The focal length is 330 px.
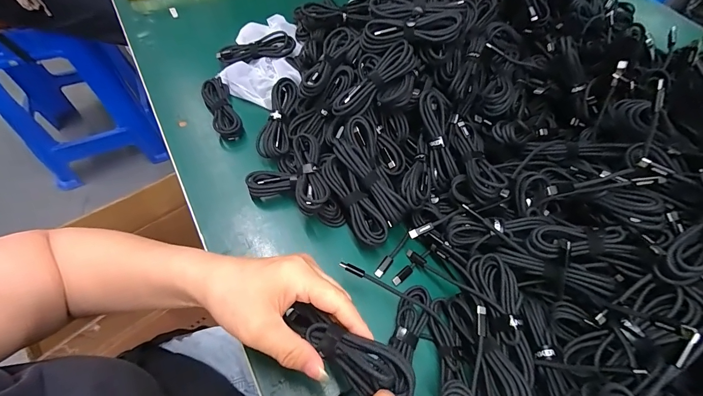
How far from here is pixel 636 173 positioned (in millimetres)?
309

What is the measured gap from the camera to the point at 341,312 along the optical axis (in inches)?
9.15

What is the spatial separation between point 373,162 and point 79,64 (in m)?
1.051

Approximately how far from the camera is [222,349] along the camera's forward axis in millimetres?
449

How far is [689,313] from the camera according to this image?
261mm

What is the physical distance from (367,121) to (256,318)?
248 mm

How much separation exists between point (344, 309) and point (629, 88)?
375 mm

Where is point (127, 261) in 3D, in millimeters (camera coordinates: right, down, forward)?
(-183, 52, 271)

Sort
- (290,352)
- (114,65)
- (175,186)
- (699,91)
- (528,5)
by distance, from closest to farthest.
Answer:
(290,352), (699,91), (528,5), (175,186), (114,65)

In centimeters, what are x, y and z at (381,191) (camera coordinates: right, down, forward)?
(3.3, -0.7, 36.0)

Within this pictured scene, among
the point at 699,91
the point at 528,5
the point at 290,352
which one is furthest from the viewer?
the point at 528,5

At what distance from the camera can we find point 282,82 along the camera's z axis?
439 millimetres

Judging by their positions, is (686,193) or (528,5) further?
(528,5)

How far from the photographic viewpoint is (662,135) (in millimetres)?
330

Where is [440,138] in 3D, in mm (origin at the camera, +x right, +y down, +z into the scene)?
(102, -67, 377)

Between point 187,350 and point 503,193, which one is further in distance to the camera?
point 187,350

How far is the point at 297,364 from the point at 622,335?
10.45 inches

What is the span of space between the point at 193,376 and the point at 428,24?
0.499 m

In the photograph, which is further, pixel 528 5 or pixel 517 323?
pixel 528 5

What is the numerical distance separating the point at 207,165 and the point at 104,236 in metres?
0.164

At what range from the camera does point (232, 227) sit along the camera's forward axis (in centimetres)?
40.5

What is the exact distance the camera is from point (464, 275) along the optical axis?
0.343 meters

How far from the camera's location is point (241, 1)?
2.245 ft
